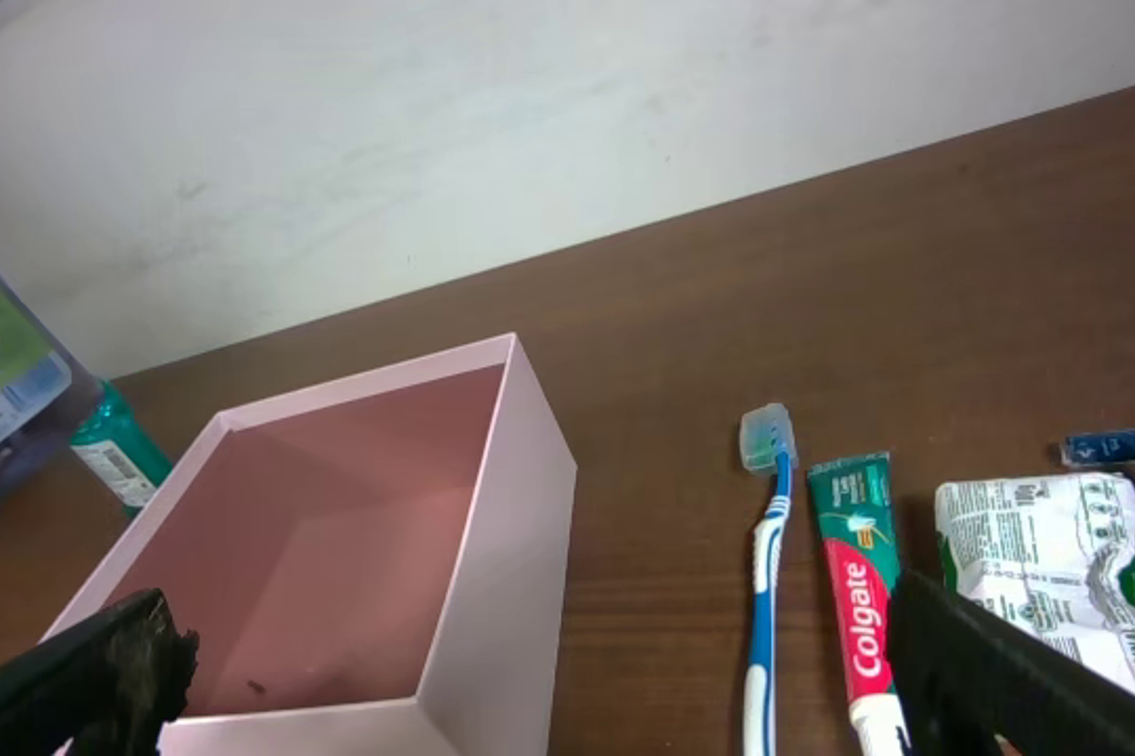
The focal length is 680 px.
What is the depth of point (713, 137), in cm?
55.7
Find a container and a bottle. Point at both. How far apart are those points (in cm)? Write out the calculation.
Container: pixel (347, 538), depth: about 41.1 cm
Bottle: pixel (114, 448), depth: about 43.4 cm
Offset across the image: about 16.4 cm
Depth offset = 43.4 - 41.1 = 2.3 cm
Straight-line distance = sqrt(offset across the image^2 + depth offset^2) = sqrt(16.4^2 + 2.3^2) = 16.6 cm
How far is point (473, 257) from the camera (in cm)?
66.8
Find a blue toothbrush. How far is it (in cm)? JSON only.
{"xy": [768, 429], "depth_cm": 32.7}
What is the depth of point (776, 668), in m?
0.246
